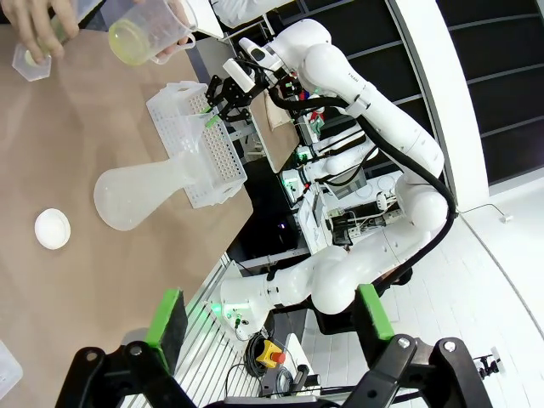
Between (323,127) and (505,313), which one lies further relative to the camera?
(323,127)

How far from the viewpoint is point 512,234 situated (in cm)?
320.8

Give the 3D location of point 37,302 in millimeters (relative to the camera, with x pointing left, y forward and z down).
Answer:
(283, 285, 113)

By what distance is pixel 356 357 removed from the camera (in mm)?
2735

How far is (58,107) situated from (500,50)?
5.318 meters

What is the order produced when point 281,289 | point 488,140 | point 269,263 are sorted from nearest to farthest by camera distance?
1. point 281,289
2. point 269,263
3. point 488,140

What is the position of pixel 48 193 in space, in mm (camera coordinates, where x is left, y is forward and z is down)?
(305, 343, -22)

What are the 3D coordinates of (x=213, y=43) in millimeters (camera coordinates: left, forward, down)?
(757, 3625, -2190)

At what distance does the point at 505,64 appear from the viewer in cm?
334.8

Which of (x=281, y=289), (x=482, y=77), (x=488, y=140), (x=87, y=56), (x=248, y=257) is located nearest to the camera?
(x=87, y=56)

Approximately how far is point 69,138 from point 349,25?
4746 mm

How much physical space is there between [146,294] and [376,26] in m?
4.857

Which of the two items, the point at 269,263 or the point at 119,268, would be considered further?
the point at 269,263

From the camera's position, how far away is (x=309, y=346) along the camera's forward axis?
3.146m

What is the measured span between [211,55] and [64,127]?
356.3 cm

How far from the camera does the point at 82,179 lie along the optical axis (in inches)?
16.14

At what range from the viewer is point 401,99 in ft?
14.068

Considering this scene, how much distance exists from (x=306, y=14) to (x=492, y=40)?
2960 millimetres

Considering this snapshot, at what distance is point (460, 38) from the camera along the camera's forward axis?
11.261 feet

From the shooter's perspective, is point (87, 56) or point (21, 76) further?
point (87, 56)

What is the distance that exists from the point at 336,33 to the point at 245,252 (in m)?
3.599

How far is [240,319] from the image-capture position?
891 mm

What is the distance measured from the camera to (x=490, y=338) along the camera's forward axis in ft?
7.102
